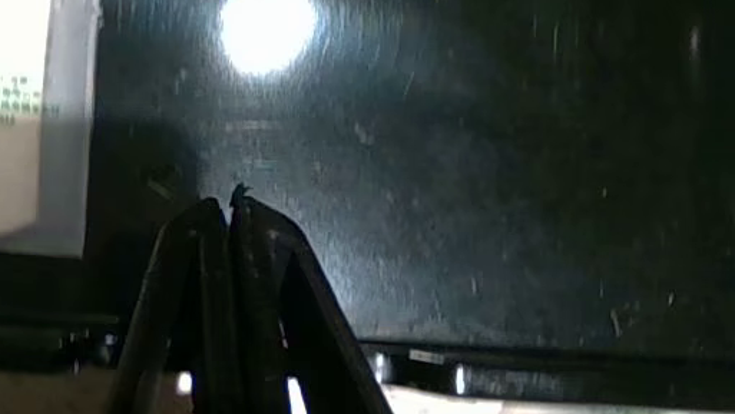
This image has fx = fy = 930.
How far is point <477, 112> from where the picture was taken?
approx. 15.9 cm

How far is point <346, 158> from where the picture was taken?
approx. 15.3 cm

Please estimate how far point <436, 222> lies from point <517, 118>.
approx. 2.2 cm

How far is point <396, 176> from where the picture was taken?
approx. 15.4 cm

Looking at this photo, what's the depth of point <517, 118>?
approx. 16.0 cm

